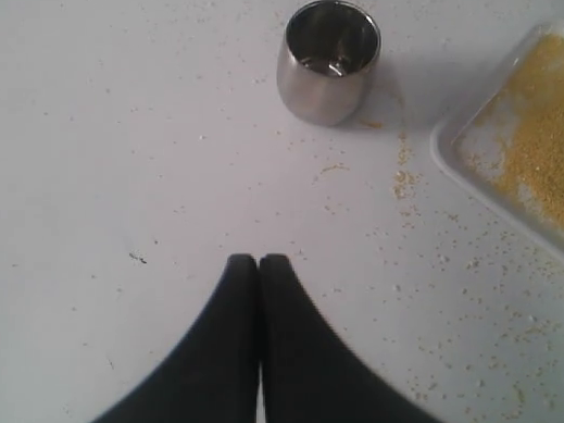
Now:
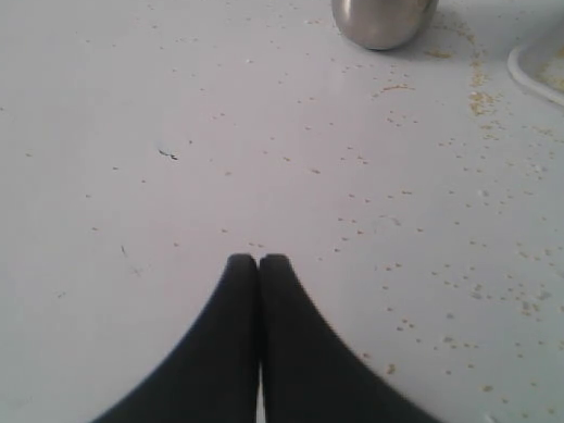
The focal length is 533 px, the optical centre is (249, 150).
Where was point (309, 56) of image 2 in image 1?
[257, 128]
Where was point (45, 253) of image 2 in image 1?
[46, 372]
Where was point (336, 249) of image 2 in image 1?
hidden
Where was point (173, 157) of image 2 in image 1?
[142, 260]
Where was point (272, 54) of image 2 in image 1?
[223, 127]
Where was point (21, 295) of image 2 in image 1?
[33, 414]
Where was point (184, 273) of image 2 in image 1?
hidden
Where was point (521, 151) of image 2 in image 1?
[431, 240]
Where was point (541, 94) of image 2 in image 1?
[455, 174]
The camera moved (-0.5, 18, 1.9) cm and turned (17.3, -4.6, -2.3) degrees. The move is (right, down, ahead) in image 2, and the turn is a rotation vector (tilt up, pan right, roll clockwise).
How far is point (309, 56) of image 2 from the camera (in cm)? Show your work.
Same point in image 1: (257, 128)
Lens distortion: small
With the camera's turn undone = (257, 128) rotated by (-17.3, 4.6, 2.3) degrees = (299, 294)
Disparity in y = 294 − 56 = 238 px
Pixels from centre = 294 − 150 = 144 px
Depth = (focal length × move down − pixels from centre × move ahead) ÷ disparity = (533 × 18 − 144 × 1.9) ÷ 238 = (9594 − 273.6) ÷ 238 = 9320.4 ÷ 238 = 39.2 cm
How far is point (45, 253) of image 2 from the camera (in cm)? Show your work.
Same point in image 1: (46, 372)
Lens distortion: small
With the camera's turn undone = (46, 372) rotated by (-17.3, 4.6, 2.3) degrees = (46, 574)
Disparity in y = 574 − 253 = 321 px
Pixels from centre = 574 − 150 = 424 px
Depth = (focal length × move down − pixels from centre × move ahead) ÷ disparity = (533 × 18 − 424 × 1.9) ÷ 321 = (9594 − 805.6) ÷ 321 = 8788.4 ÷ 321 = 27.4 cm
